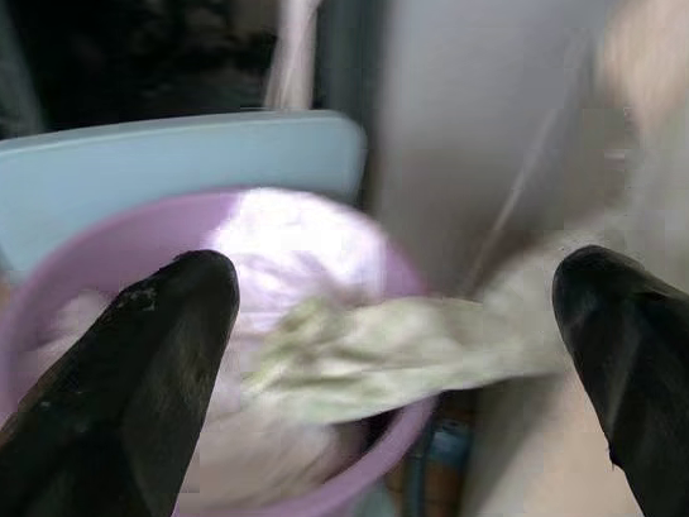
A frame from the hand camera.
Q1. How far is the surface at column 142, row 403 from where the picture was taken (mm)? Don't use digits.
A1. Sixty-three millimetres.

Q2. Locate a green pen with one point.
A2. No green pen visible.

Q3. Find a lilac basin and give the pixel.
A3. column 335, row 503

